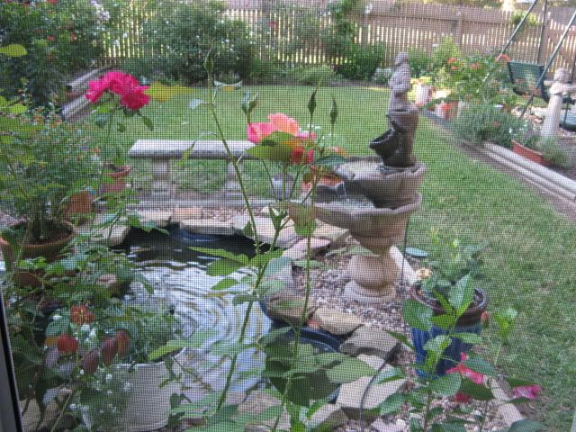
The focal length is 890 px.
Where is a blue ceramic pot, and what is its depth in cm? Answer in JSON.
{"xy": [460, 328], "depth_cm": 357.3}
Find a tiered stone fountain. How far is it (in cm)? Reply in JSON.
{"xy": [381, 195], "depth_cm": 437.4}
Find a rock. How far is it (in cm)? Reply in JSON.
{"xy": [361, 386], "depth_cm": 368.1}
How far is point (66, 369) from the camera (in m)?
3.055
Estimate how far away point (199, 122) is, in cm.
316.2
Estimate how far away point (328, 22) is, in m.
2.896
